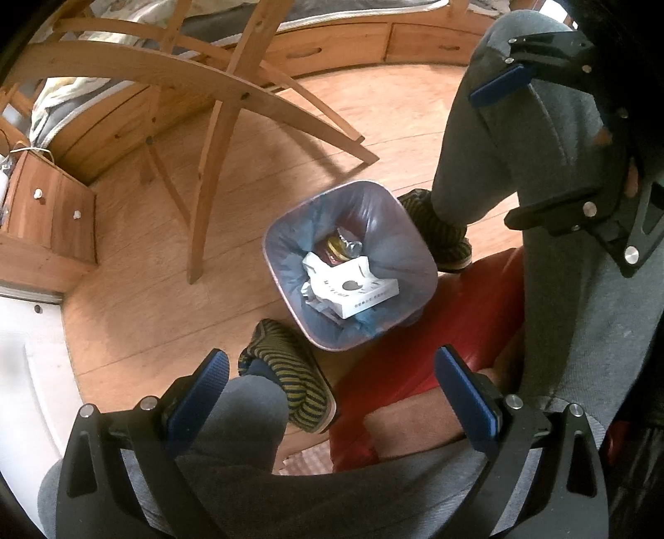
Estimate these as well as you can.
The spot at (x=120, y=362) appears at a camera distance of 0.64 m.
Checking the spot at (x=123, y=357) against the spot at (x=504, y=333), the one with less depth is the spot at (x=504, y=333).
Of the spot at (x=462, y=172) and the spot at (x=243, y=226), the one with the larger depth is the spot at (x=243, y=226).
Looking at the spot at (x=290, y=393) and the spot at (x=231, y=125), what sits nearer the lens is the spot at (x=231, y=125).
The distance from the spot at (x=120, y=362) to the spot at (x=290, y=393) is 0.73 m.
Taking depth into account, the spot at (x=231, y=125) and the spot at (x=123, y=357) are 0.84 m apart.
